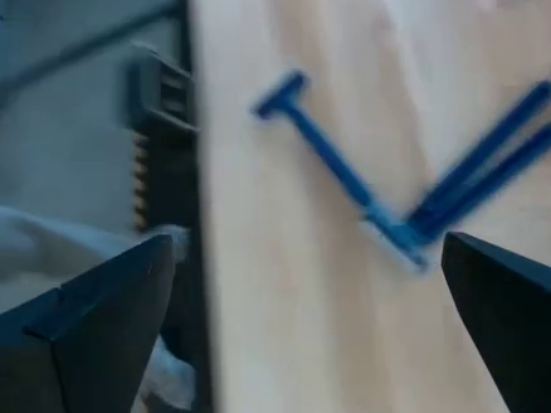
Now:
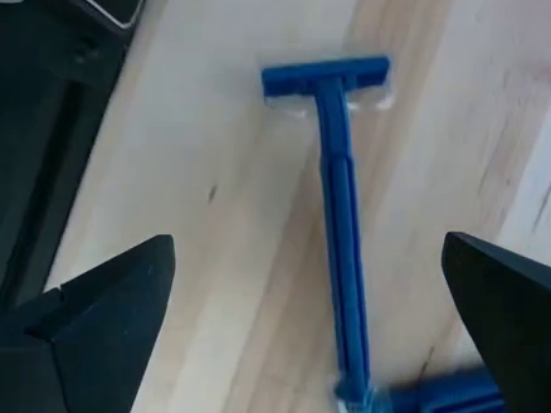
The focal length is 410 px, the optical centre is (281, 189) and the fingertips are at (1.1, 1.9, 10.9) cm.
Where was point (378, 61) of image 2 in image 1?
[294, 73]
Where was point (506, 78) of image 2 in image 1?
[368, 36]
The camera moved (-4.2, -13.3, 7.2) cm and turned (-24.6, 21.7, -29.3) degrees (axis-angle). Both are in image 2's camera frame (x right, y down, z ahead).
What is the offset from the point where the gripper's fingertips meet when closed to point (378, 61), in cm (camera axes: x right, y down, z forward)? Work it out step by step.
Same point in image 1: (294, 73)
Lens distortion: small
Corrected for the turn = (294, 73) rotated by (24.6, -21.7, 29.3) degrees = (249, -177)
Disparity in y = -177 - 61 = -238 px
Pixels from centre = -177 - 189 = -366 px
Depth = (focal length * move down - pixels from centre * move ahead) / disparity = (410 * (-13.3) - (-366) * 7.2) / (-238) = (-5453 - (-2635.2)) / (-238) = -2817.8 / (-238) = 11.8 cm
Right of the camera = (x - centre x) * depth / focal length = (378 - 281) * 11.8 / 410 = 2.8 cm
Down from the camera = (y - centre y) * depth / focal length = (61 - 189) * 11.8 / 410 = -3.7 cm
Offset = (right, down, depth) - fingertips = (2.8, -3.7, 11.8) - (1.1, 1.9, 10.9) = (1.7, -5.6, 0.9) cm
Is that point where the fingertips would close? no
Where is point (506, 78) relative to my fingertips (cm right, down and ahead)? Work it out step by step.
Same point in image 1: (368, 36)
Lens distortion: small
Corrected for the turn = (368, 36) rotated by (24.6, -21.7, 29.3) degrees = (348, -154)
Disparity in y = -154 - 78 = -232 px
Pixels from centre = -154 - 189 = -343 px
Depth = (focal length * move down - pixels from centre * move ahead) / disparity = (410 * (-13.3) - (-343) * 7.2) / (-232) = (-5453 - (-2469.6)) / (-232) = -2983.4 / (-232) = 12.9 cm
Right of the camera = (x - centre x) * depth / focal length = (506 - 281) * 12.9 / 410 = 7.1 cm
Down from the camera = (y - centre y) * depth / focal length = (78 - 189) * 12.9 / 410 = -3.5 cm
Offset = (right, down, depth) - fingertips = (7.1, -3.5, 12.9) - (1.1, 1.9, 10.9) = (6.0, -5.4, 2.0) cm
Is that point where the fingertips would close? no
